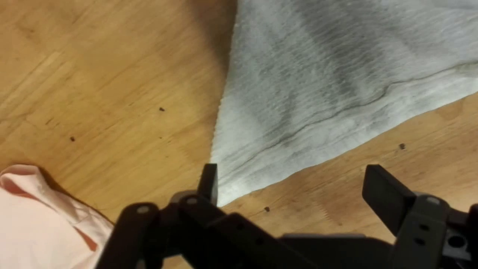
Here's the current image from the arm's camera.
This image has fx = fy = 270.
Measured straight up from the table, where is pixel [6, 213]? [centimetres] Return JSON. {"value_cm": 2.8}
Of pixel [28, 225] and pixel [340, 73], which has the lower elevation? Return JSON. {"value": "pixel [340, 73]"}
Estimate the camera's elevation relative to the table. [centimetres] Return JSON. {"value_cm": 21.7}
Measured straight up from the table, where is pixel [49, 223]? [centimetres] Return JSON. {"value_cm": 2.2}
